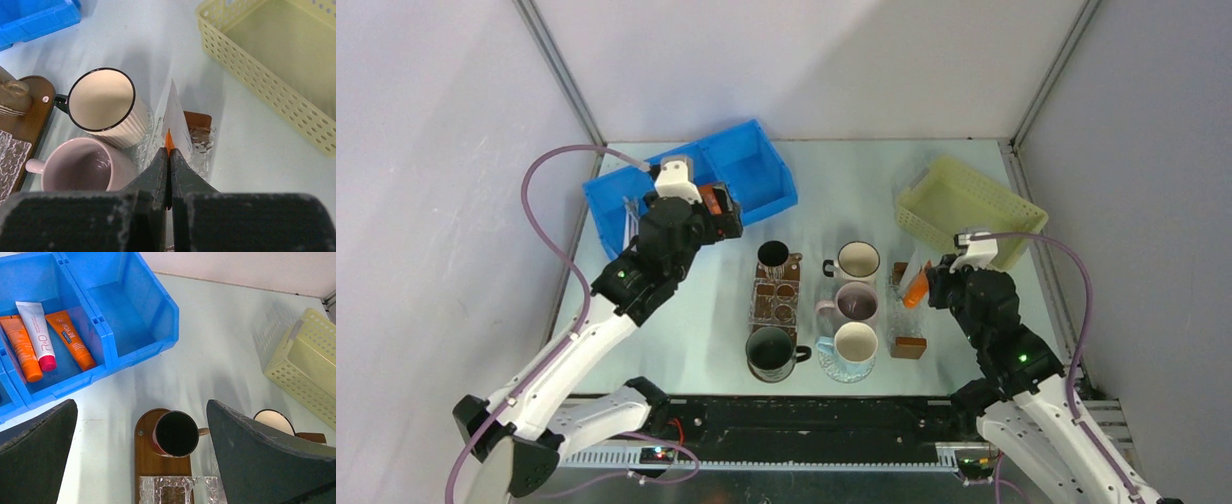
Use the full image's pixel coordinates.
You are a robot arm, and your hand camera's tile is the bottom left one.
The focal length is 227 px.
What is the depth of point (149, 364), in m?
0.492
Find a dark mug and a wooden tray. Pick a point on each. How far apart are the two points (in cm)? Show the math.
Dark mug: at (176, 433), depth ≈ 35.9 cm
Wooden tray: at (147, 462), depth ≈ 38.5 cm
Gap across the image ≈ 7.2 cm
Depth gap = 38.5 - 35.9 = 2.6 cm
Total distance = sqrt(gap across the image^2 + depth gap^2) = sqrt(7.2^2 + 2.6^2) = 7.7 cm
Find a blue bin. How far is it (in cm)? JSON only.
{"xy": [139, 354], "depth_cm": 43.7}
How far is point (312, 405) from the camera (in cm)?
51.8
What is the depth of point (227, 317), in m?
0.607
